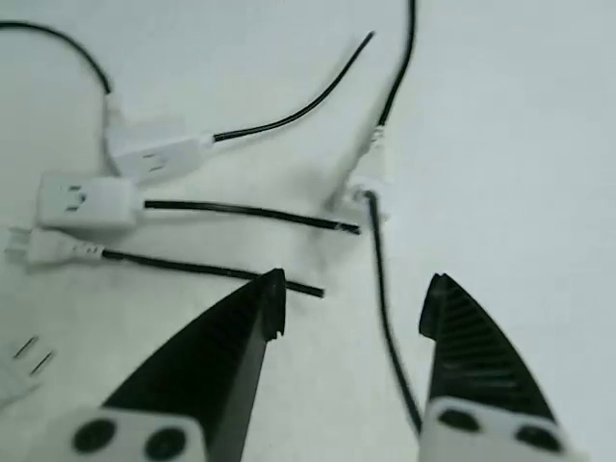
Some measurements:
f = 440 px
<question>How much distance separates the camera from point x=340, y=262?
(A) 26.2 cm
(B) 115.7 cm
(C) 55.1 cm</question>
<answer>A</answer>
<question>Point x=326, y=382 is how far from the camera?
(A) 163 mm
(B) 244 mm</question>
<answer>B</answer>
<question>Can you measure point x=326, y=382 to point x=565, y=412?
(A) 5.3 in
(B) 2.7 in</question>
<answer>A</answer>
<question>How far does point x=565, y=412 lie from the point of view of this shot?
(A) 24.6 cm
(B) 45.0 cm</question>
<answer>A</answer>
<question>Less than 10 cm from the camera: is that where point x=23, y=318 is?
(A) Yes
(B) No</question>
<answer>B</answer>
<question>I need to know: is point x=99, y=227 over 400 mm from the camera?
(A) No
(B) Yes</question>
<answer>A</answer>
